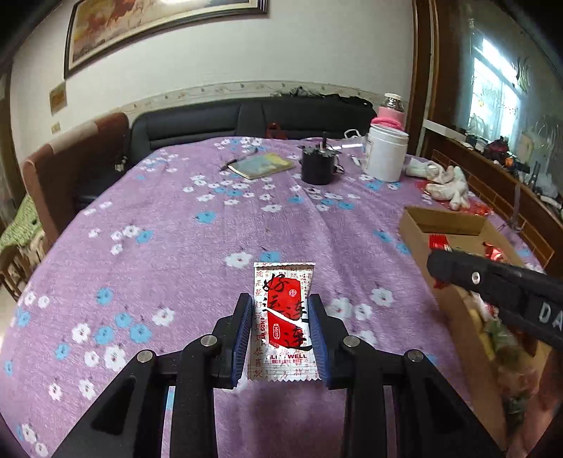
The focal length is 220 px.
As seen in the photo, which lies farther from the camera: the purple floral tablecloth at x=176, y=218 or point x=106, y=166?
point x=106, y=166

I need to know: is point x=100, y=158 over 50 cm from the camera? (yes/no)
yes

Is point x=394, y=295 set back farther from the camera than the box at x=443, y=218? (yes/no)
no

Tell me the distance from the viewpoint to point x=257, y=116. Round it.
around 119 cm

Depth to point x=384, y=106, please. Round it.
around 39 cm

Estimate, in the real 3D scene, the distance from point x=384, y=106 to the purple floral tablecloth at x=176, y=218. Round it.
around 50 cm

